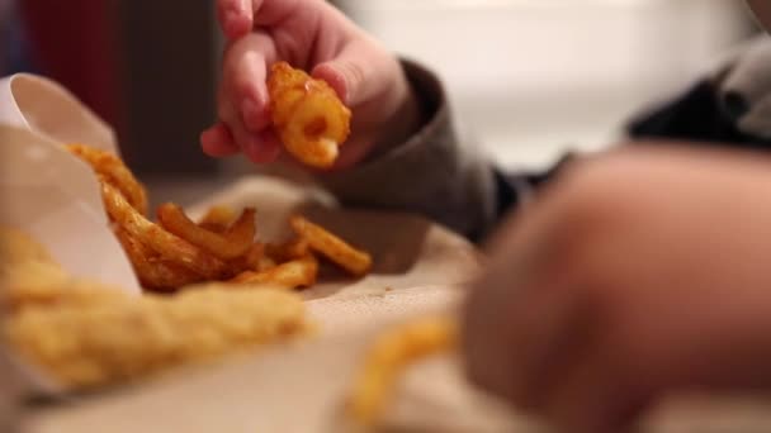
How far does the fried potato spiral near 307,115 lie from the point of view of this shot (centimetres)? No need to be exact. 56 cm.
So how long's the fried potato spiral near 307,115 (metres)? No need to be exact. 0.04 m.
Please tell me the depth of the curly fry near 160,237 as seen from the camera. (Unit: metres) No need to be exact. 0.56 m.
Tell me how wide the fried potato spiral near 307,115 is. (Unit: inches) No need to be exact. 1 in.
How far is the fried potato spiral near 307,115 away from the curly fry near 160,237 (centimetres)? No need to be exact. 7 cm.
